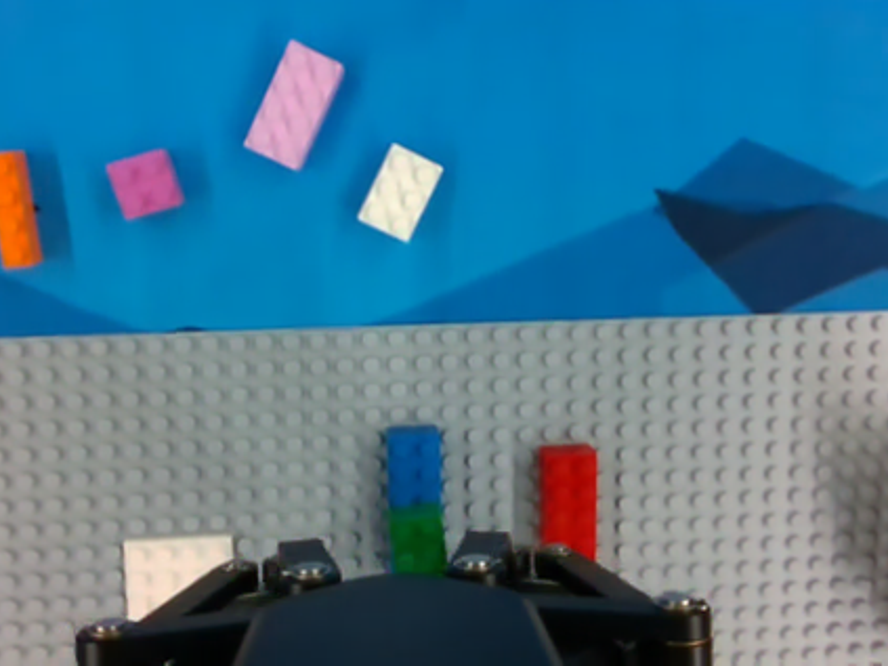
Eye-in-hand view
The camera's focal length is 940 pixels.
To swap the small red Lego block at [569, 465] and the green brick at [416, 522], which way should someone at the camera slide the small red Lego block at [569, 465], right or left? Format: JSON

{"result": "left"}

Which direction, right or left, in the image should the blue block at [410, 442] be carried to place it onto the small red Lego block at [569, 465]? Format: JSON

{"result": "right"}

